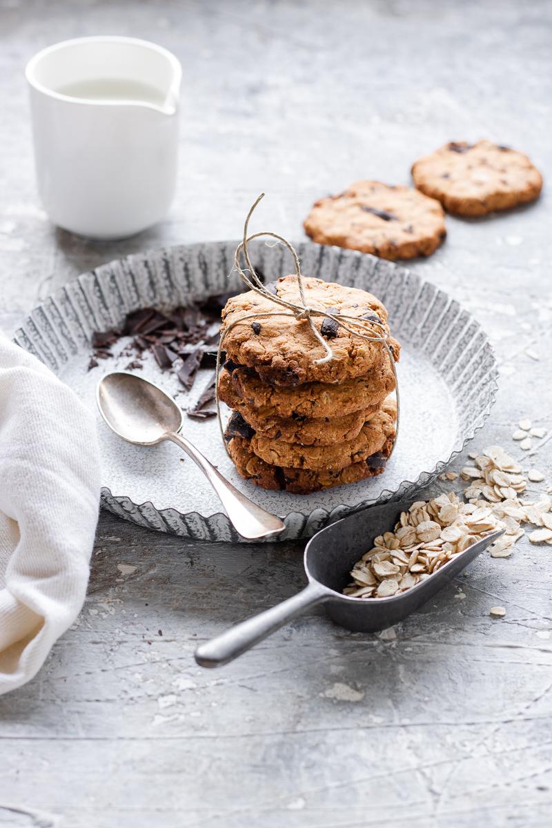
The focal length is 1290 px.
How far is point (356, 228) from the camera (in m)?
0.77
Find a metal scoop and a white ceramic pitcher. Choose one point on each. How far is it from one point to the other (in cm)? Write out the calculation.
Metal scoop: at (332, 581), depth ≈ 54.5 cm
White ceramic pitcher: at (105, 132), depth ≈ 70.6 cm
Gap in the image plane ≈ 25.3 cm
Depth gap = 70.6 − 54.5 = 16.1 cm
Distance = √(gap in the image plane² + depth gap²) = √(25.3² + 16.1²) = 30.0 cm
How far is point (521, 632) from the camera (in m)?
0.54
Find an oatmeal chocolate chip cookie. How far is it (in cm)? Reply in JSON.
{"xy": [295, 337], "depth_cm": 55.7}
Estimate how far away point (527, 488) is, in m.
0.61
